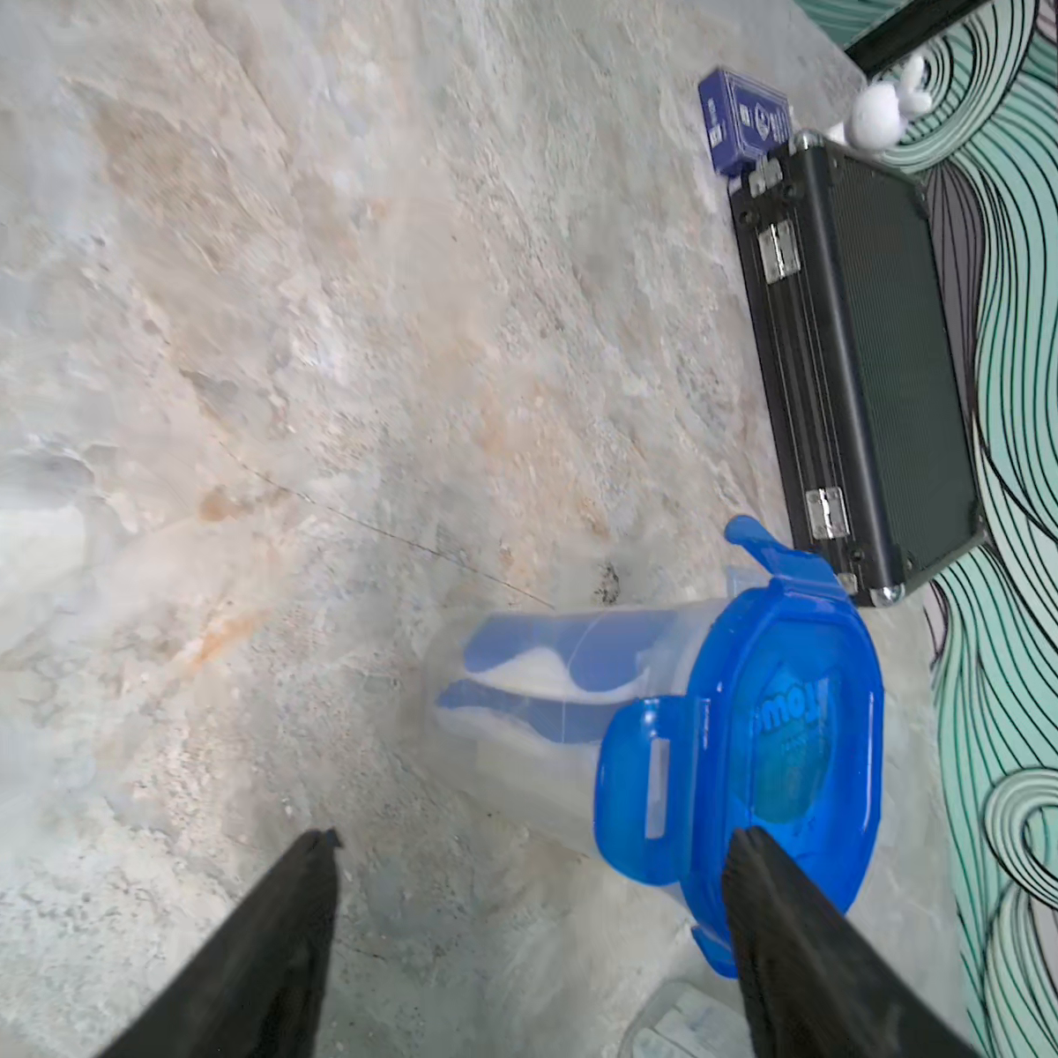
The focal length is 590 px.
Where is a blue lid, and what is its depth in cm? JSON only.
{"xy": [766, 743], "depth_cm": 14.5}
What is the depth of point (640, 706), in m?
0.123
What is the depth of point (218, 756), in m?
0.203
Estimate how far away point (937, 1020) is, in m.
0.061
